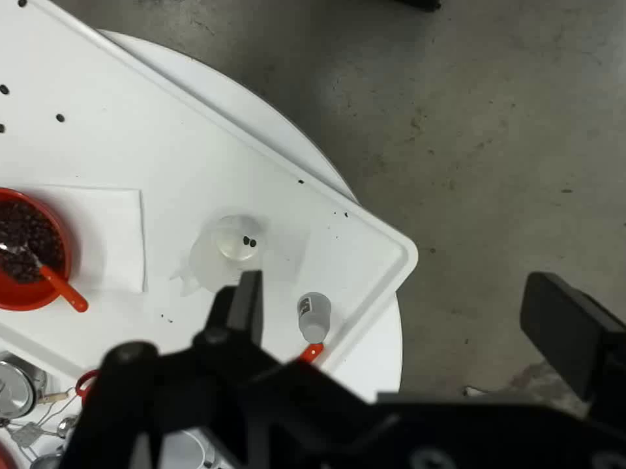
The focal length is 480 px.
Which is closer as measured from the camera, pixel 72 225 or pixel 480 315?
pixel 72 225

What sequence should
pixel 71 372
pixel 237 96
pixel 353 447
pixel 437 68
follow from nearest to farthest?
pixel 353 447 < pixel 237 96 < pixel 71 372 < pixel 437 68

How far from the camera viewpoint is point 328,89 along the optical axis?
4.144 ft

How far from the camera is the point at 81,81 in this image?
0.552m

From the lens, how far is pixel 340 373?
2.217 feet

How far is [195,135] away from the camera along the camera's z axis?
570mm

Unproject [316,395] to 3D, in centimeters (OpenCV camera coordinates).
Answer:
(0.1, 3.0, 9.0)

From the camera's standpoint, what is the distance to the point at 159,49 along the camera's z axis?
54.1 cm

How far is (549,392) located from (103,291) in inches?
56.37

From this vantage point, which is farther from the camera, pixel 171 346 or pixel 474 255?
pixel 474 255

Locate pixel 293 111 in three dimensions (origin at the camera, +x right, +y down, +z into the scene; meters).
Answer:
(-0.054, -0.332, 1.284)

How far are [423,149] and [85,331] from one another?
96.0 cm

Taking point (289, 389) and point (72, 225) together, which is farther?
point (72, 225)

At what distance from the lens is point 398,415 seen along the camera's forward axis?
9.0 centimetres

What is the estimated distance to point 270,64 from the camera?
1.249 meters

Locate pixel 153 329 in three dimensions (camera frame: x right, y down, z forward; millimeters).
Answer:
(-223, 134, 664)

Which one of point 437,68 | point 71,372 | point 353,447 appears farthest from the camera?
point 437,68

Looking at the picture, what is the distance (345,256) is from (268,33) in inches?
32.77

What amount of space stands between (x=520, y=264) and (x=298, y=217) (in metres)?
1.012

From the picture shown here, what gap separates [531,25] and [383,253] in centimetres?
91.5

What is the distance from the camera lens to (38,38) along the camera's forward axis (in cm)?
53.7

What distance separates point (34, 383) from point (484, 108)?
1.166 metres

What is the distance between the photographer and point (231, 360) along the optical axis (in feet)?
0.351
